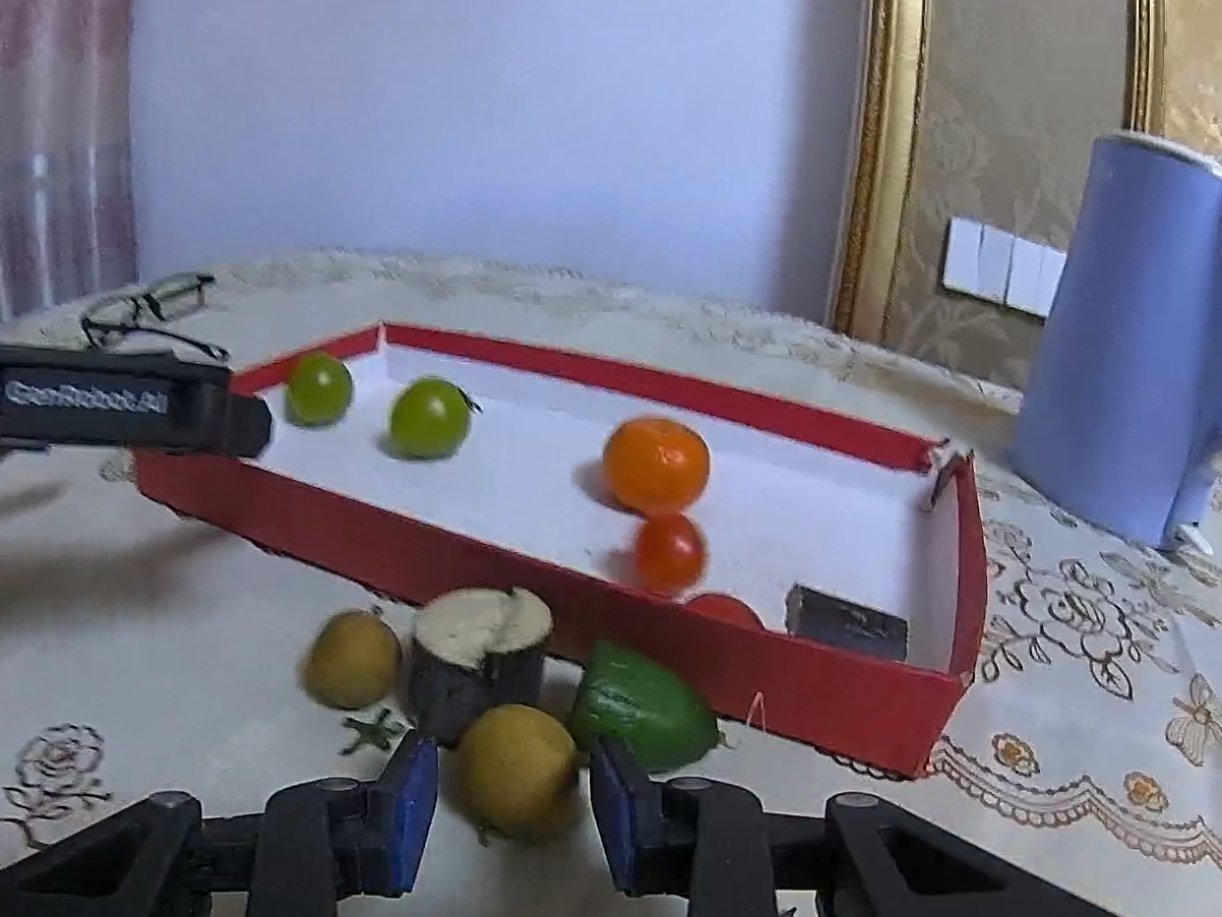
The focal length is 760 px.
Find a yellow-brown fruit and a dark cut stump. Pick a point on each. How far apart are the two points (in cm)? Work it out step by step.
Yellow-brown fruit: pixel (352, 658), depth ≈ 19.2 cm
Dark cut stump: pixel (482, 663), depth ≈ 17.7 cm
Difference across the image ≈ 3.4 cm
Depth difference = 19.2 - 17.7 = 1.5 cm
Total distance = √(difference across the image² + depth difference²) = √(3.4² + 1.5²) = 3.7 cm
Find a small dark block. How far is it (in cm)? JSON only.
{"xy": [848, 617], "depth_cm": 18.9}
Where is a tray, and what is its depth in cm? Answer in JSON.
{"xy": [482, 561], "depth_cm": 21.2}
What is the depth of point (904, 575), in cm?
27.2
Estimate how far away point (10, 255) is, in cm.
103.2
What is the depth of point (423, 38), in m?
0.912
